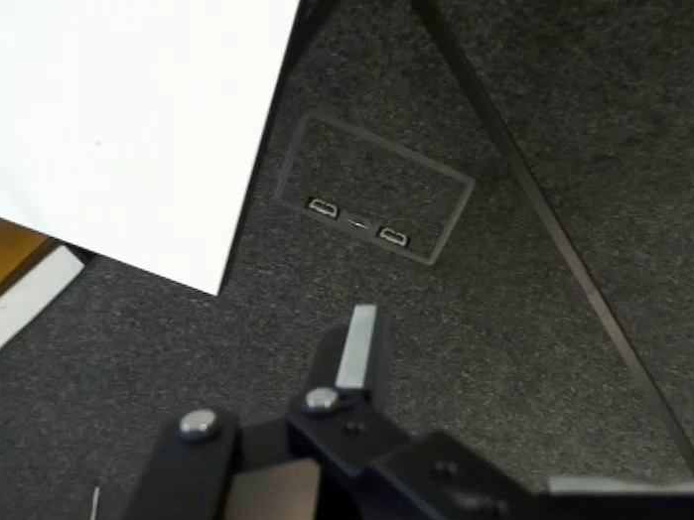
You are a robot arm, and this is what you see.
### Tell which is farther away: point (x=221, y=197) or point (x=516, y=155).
Point (x=516, y=155) is deeper.

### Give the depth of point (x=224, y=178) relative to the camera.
Somewhere near 0.487 meters.

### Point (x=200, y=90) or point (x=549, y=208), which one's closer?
Going with point (x=200, y=90).

